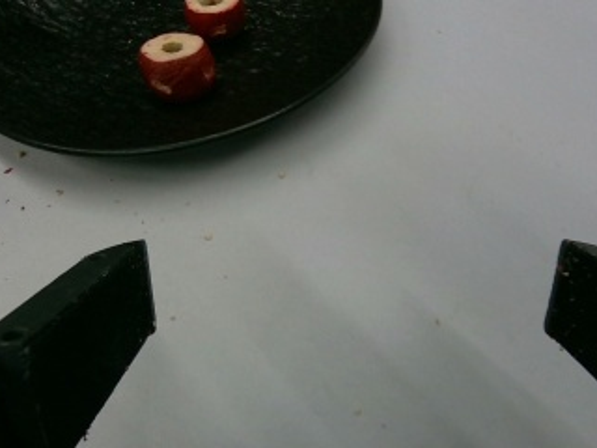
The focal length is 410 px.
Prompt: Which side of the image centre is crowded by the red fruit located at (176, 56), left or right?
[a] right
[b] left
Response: b

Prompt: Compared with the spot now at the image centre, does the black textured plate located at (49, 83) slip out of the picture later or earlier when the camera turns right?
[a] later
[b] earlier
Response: b

